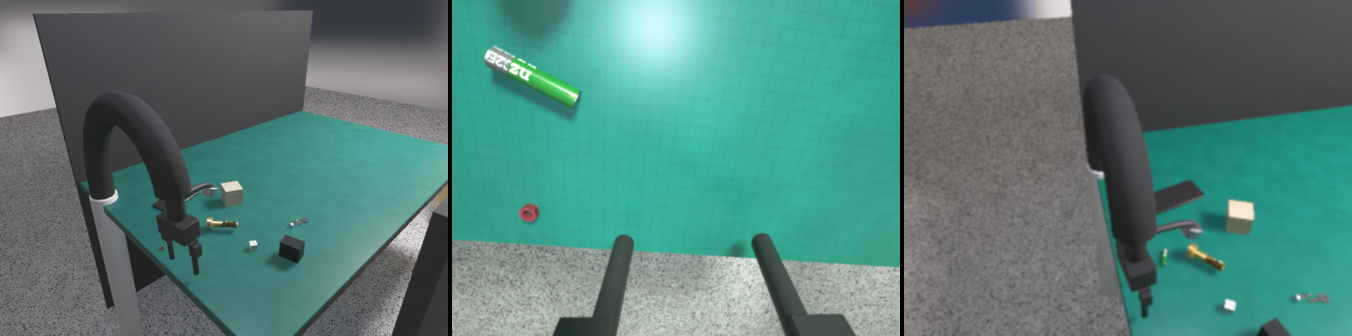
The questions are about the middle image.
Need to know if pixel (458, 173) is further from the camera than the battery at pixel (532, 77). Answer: Yep
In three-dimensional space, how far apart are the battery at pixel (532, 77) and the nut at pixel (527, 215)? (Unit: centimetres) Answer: 8.9
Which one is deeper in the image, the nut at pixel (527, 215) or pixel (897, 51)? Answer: nut at pixel (527, 215)
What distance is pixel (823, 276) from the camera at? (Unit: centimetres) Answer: 113.0
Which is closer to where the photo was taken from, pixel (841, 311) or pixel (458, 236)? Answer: pixel (458, 236)
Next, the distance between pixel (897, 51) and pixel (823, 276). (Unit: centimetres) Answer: 122.1
